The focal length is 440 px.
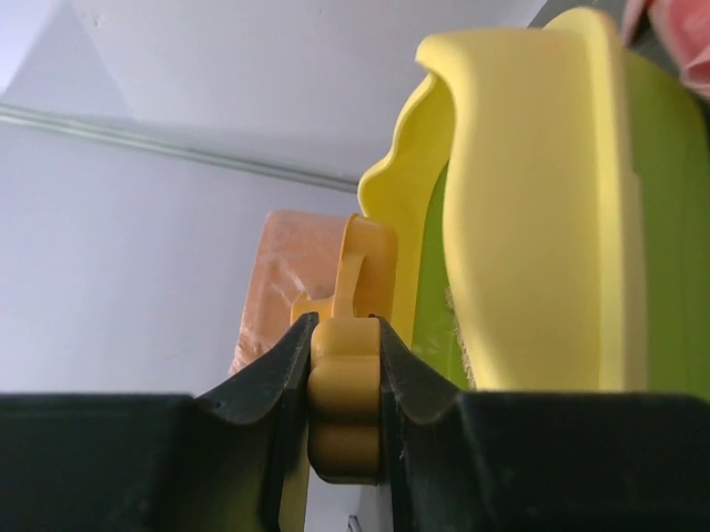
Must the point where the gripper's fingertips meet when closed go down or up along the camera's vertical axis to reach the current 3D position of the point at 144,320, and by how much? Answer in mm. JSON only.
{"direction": "down", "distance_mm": 89}

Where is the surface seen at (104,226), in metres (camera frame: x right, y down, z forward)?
(-0.532, -0.097, 0.943)

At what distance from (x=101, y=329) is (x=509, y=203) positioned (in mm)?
943

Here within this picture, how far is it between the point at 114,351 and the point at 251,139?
530 millimetres

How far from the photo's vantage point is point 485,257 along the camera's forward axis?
0.18m

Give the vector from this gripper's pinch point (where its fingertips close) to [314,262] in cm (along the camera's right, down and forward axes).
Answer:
(-3.4, -2.7, 30.9)

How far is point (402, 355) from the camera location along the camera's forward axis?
103 millimetres

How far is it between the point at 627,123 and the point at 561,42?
0.204ft

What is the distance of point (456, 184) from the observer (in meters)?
0.20

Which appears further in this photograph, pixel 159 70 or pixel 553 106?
pixel 159 70

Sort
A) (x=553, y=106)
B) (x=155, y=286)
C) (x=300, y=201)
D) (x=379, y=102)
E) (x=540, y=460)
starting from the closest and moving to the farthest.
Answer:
(x=540, y=460) < (x=553, y=106) < (x=379, y=102) < (x=155, y=286) < (x=300, y=201)

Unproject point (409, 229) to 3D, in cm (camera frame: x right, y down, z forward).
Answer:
(6.3, -4.2, 44.9)

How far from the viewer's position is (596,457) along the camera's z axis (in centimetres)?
3.2

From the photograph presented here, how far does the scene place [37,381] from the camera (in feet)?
2.86

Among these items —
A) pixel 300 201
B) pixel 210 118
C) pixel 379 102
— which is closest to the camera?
pixel 379 102

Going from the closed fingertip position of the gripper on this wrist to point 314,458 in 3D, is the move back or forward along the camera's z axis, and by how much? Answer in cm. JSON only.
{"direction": "back", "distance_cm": 4.6}

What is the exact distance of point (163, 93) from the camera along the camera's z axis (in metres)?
0.79

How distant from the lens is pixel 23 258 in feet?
2.97

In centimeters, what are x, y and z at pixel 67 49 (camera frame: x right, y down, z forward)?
(-46.3, -36.5, 70.8)

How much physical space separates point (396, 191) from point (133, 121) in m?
0.73

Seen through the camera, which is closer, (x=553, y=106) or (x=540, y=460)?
(x=540, y=460)

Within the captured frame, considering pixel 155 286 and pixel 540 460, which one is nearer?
pixel 540 460

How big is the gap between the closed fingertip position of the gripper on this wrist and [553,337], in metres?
0.09

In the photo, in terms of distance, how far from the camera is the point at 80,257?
924 millimetres

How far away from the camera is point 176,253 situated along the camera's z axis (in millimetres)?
960

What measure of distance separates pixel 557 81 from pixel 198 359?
34.82 inches

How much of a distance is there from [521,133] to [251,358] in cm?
33.0
